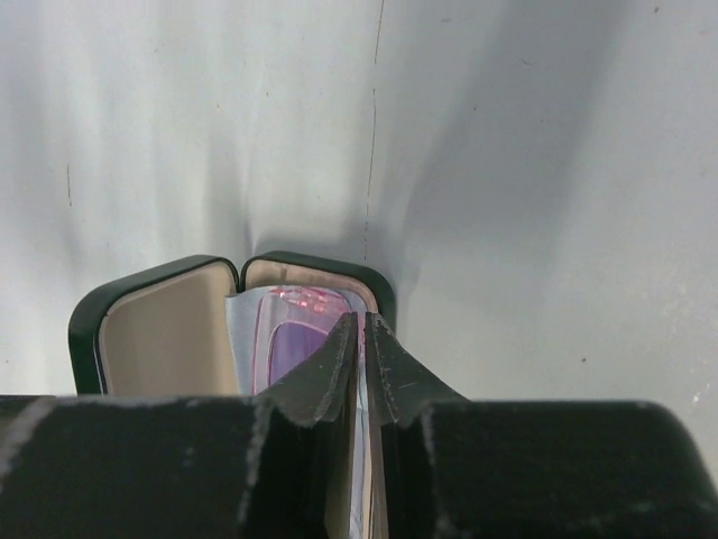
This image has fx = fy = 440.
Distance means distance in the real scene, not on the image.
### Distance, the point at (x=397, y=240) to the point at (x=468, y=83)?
About 2.3 in.

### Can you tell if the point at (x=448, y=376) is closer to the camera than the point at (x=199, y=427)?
No

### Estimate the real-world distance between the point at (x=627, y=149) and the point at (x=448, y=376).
It's about 3.8 in.

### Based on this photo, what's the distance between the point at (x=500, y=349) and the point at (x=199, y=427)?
approx 5.4 in

